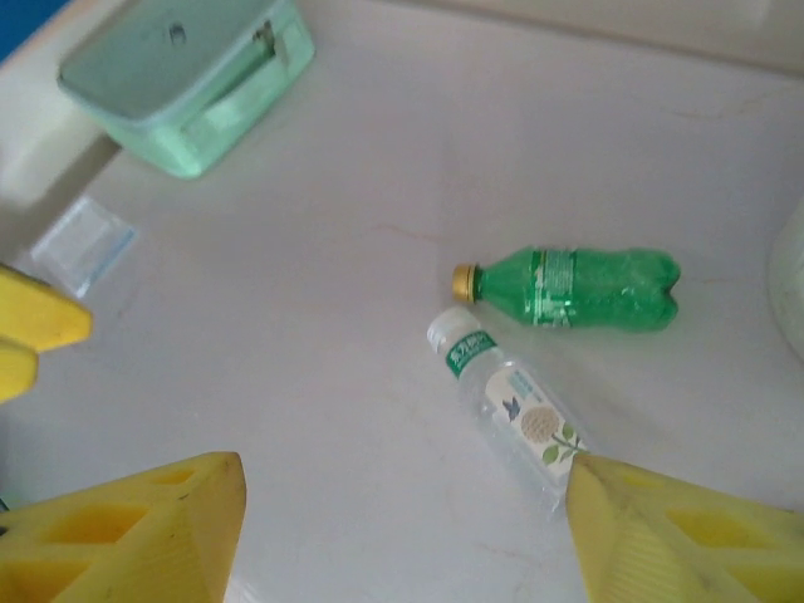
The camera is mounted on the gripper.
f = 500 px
how far ahead along the gripper direction is the green bottle at pixel column 554, row 288
Measure in centimeters. 24.9 centimeters.
Is the green bottle at pixel column 554, row 288 leftwards compared to the claw? Write 1 for yes and 0 for no. 0
